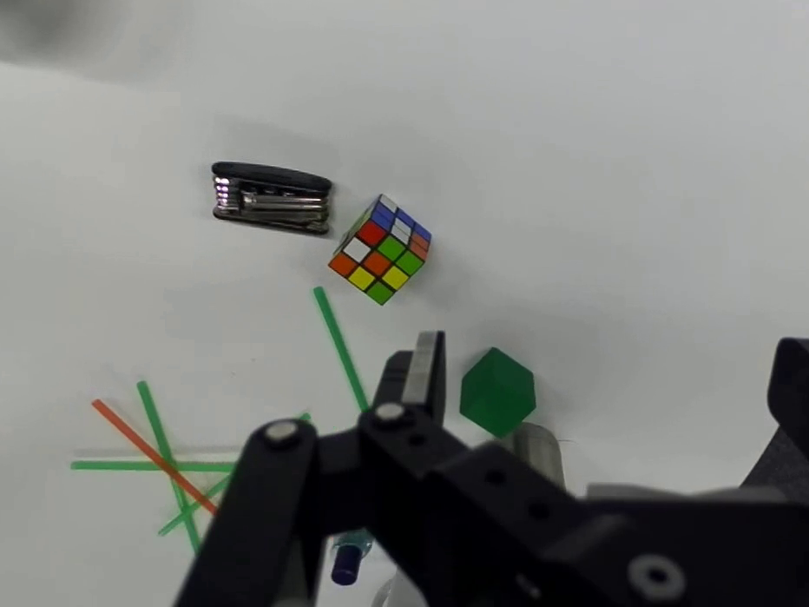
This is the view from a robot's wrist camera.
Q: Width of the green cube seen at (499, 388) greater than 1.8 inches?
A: Yes.
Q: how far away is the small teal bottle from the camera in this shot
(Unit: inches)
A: 23.4 inches.
